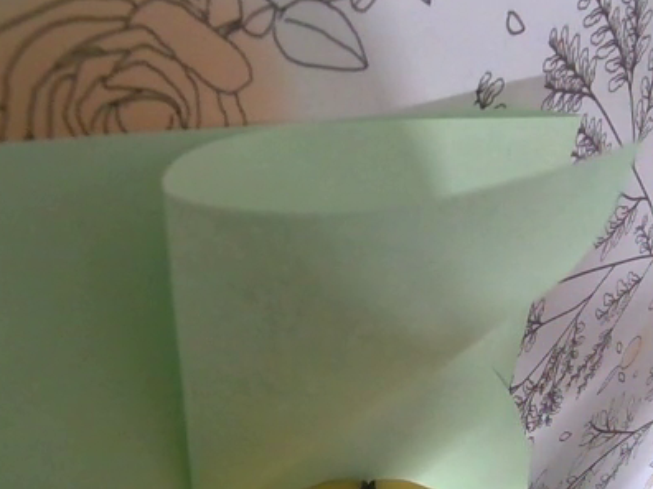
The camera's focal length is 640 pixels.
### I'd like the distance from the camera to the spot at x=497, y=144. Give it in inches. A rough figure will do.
3 in

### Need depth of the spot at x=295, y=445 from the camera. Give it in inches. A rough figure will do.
3 in

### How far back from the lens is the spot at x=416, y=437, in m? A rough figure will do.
0.09 m

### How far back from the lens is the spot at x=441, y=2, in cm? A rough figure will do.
7 cm

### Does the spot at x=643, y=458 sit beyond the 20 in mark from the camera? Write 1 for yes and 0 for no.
0

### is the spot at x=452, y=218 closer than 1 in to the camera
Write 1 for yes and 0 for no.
0

